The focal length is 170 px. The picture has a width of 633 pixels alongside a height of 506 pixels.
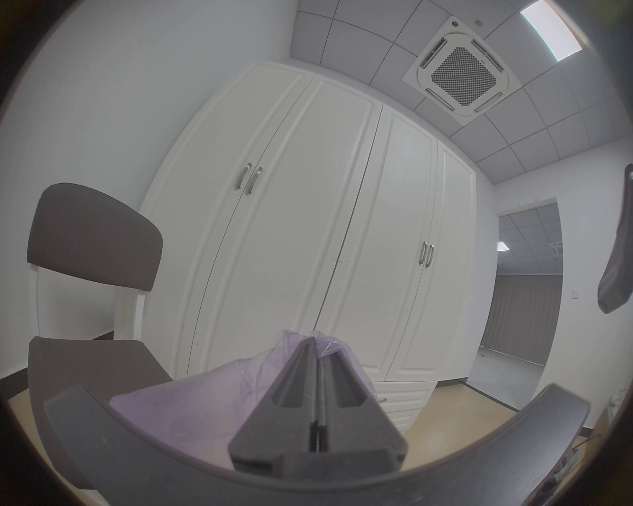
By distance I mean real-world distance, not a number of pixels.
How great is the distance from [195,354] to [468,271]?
53.54 inches

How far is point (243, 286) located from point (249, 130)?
0.607 metres

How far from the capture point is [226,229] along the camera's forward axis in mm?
536

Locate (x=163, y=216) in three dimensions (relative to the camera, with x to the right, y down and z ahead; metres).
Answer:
(-0.562, -0.136, 0.488)

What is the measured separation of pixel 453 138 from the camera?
1.517 metres

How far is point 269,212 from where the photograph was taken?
56.8cm

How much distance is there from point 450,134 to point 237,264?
2648mm

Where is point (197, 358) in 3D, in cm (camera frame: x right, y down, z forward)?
(-43.0, 38.3, 48.3)

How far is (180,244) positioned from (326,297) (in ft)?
1.809

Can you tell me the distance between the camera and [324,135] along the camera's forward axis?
0.629 m

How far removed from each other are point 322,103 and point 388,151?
0.386 m

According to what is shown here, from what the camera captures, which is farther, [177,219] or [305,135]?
[305,135]

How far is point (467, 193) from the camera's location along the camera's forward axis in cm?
79.6

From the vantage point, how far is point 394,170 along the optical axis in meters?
0.684

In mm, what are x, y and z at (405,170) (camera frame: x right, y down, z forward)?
(420, -391, 697)

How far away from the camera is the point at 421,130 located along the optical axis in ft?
2.459

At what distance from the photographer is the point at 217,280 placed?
1.707 ft

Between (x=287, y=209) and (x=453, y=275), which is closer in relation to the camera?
(x=287, y=209)

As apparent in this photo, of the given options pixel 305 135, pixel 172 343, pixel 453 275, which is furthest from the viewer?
pixel 453 275

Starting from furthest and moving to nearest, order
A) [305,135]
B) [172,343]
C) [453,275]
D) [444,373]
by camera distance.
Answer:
[444,373], [453,275], [305,135], [172,343]

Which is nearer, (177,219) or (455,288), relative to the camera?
(177,219)

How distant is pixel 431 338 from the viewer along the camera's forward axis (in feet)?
2.237

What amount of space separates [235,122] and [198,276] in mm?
631
